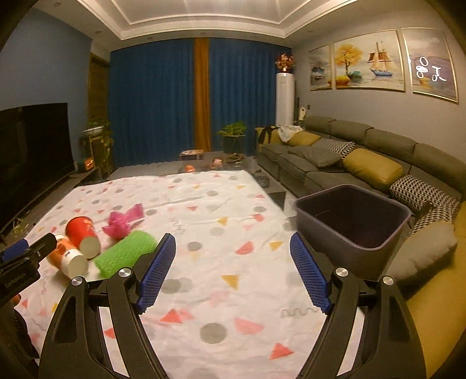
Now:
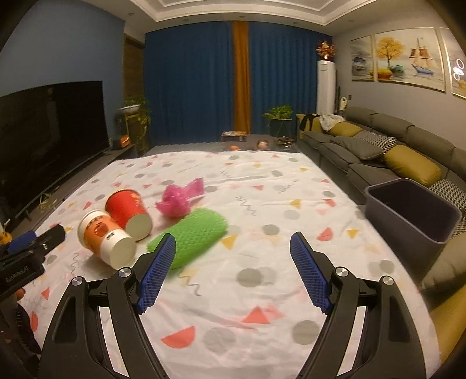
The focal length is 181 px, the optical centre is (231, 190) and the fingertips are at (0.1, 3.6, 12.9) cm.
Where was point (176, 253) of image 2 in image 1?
[114, 266]
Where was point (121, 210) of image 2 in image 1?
[76, 234]
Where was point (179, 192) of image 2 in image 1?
[120, 217]
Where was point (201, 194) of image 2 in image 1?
[142, 217]
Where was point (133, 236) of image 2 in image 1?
[85, 255]
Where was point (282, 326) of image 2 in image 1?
[192, 326]
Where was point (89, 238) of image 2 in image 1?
[53, 256]
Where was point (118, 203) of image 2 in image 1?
[73, 228]
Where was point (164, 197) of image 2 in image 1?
[109, 222]
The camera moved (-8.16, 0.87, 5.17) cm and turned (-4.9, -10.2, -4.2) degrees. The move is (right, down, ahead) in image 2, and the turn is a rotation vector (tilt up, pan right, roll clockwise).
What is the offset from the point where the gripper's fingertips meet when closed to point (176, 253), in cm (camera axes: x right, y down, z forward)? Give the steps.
Same point in image 1: (114, 266)
Lens distortion: too large to triangulate
Depth ≈ 21.1 cm
Right of the camera ≈ -6.9 cm
Down from the camera ≈ 7.9 cm
Offset = (right, down, depth) - fingertips = (-6.9, 7.9, 21.1) - (0.1, 3.6, 12.9) = (-7.0, 4.3, 8.2) cm
Between the fingers? no
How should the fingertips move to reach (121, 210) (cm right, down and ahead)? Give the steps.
Same point in image 1: (76, 234)
Lens distortion: too large to triangulate
Depth ≈ 24.7 cm
Right of the camera ≈ -17.4 cm
Down from the camera ≈ 3.2 cm
Offset = (right, down, depth) - fingertips = (-17.4, 3.2, 24.7) - (0.1, 3.6, 12.9) = (-17.5, -0.4, 11.8) cm
Between the fingers? no
